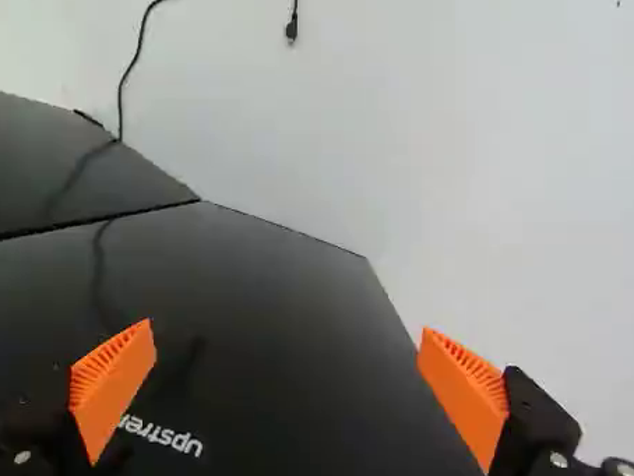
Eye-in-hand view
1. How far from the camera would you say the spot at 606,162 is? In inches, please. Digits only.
34.4
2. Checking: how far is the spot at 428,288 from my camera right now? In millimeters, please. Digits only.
919
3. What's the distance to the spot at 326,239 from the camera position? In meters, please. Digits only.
0.910
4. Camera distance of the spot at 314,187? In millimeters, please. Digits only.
882
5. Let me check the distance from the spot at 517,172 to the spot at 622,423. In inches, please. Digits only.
31.5
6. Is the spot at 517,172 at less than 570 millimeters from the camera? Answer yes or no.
No.
